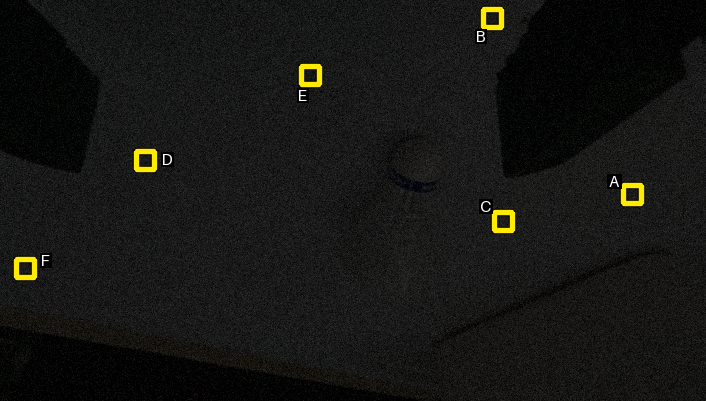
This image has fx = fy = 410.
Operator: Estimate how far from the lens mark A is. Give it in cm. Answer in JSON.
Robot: {"answer_cm": 27.8}
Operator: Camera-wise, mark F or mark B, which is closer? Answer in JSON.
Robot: {"answer": "mark B"}
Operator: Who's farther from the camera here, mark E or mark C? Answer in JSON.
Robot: {"answer": "mark C"}
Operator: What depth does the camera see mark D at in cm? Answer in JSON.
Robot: {"answer_cm": 20.0}
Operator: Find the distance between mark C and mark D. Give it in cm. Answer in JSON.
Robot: {"answer_cm": 22.3}
